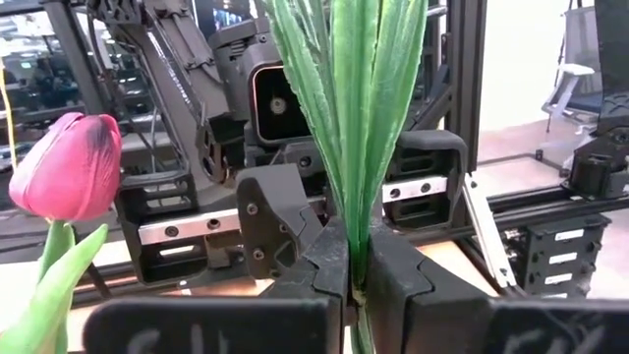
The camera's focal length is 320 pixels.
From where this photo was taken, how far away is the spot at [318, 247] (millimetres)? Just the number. 82
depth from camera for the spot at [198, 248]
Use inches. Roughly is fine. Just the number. 7
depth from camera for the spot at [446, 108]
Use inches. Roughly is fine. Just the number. 16
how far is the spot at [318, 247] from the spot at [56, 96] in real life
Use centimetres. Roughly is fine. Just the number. 349
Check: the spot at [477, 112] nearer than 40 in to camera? yep
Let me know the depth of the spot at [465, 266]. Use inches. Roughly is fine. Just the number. 17
